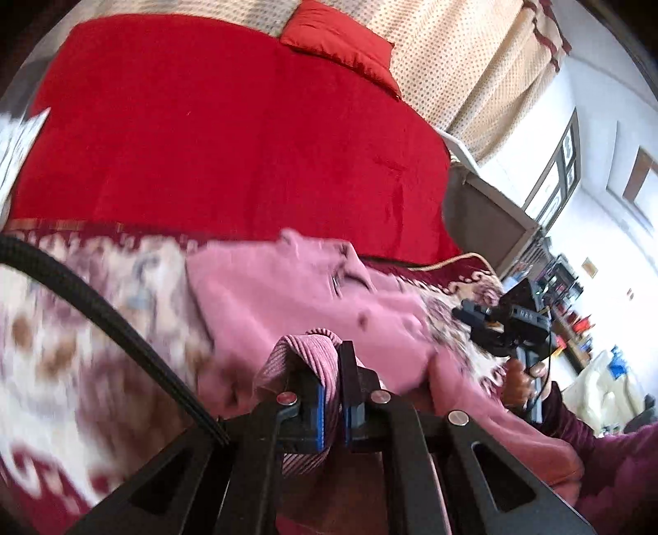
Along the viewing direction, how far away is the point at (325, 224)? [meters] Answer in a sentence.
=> The distance from the camera to the point at (325, 224) is 0.584 meters.
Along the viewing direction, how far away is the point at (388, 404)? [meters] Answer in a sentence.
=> The distance from the camera to the point at (388, 404) is 0.071 meters.
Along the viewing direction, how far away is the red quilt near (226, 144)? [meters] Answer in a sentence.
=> The distance from the camera to the red quilt near (226, 144) is 0.428 meters.
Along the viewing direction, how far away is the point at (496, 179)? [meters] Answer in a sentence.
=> The distance from the camera to the point at (496, 179) is 1.509 meters.
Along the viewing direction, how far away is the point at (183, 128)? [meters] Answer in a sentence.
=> The distance from the camera to the point at (183, 128) is 0.369 meters.
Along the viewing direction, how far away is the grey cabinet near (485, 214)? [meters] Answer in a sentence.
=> The distance from the camera to the grey cabinet near (485, 214) is 0.978 meters.
